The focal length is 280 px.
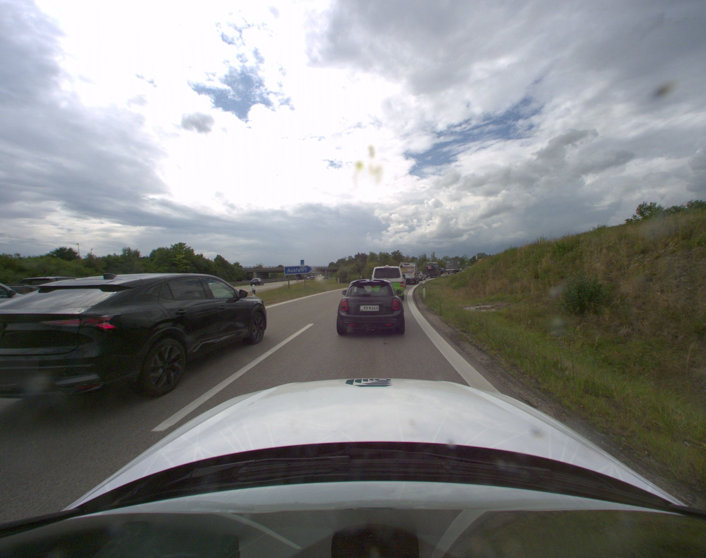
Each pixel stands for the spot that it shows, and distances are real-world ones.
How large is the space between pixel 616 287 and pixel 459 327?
5.02 meters

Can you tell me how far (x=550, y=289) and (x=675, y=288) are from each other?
4.13 metres

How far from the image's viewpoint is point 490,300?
1263cm

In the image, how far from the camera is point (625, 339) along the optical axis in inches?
230

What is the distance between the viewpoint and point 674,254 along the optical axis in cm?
727

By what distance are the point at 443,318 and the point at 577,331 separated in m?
3.54

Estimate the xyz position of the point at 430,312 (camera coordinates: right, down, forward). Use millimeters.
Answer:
(3202, 1334, 11195)

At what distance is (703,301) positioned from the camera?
17.6 feet

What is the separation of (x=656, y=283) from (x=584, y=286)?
149 cm

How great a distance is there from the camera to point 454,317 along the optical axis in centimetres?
903

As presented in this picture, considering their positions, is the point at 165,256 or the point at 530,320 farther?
the point at 165,256

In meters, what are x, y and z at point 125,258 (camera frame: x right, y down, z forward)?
(-46.17, -4.25, 58.64)

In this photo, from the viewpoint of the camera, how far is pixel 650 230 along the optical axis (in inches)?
360

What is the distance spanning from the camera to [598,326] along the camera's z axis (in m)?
7.03

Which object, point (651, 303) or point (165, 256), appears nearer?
point (651, 303)

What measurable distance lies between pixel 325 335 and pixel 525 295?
8923 mm

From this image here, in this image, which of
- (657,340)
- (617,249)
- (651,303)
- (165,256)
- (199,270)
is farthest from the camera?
(199,270)

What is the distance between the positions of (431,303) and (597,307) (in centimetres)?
574

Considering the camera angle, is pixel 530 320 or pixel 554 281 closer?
pixel 530 320

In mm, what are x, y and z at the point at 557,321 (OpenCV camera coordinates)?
(5901, 1209, 7735)

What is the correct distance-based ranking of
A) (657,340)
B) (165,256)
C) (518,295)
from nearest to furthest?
1. (657,340)
2. (518,295)
3. (165,256)

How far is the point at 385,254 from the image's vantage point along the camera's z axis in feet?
254

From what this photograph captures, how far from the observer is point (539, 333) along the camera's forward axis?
748cm
